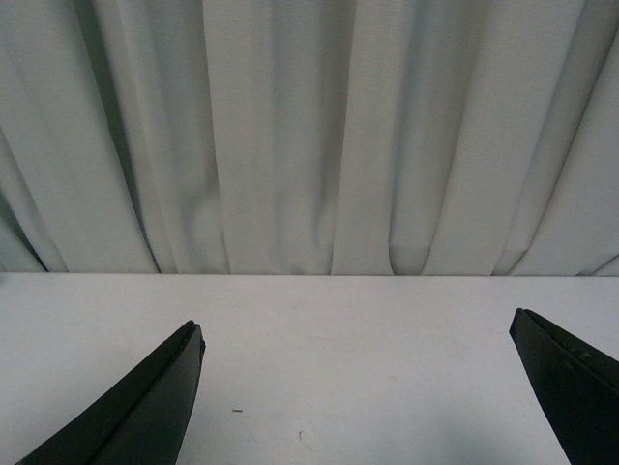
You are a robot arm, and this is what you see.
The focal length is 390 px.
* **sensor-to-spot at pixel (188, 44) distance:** 38.3 cm
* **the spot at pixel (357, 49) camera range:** 36.1 cm
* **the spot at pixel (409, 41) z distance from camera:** 35.3 cm
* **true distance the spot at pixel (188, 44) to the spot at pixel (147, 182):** 17.9 cm
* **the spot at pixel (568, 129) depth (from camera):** 41.8 cm
